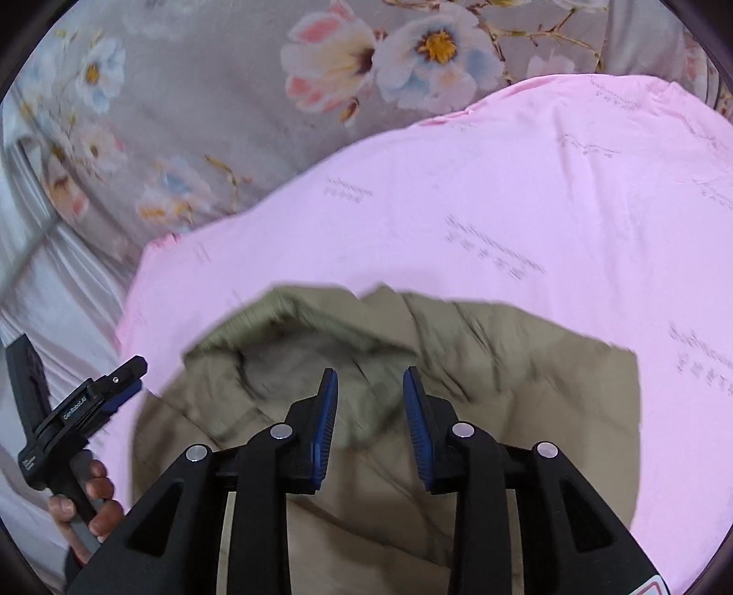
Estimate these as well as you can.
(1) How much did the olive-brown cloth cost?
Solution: I can't tell its price from the photo.
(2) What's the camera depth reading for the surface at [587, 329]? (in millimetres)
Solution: roughly 139 mm
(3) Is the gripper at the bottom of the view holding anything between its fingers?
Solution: No, its jaws are open and empty.
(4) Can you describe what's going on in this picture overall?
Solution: A black gripper with blue-lined fingers is open in front of a rumpled olive-brown cloth lying on a pink sheet with faint printed marks. Behind it are grey fabric with a large flower pattern and some pale, shiny draped fabric. On the left, a hand is holding another black device that looks like a second gripper.
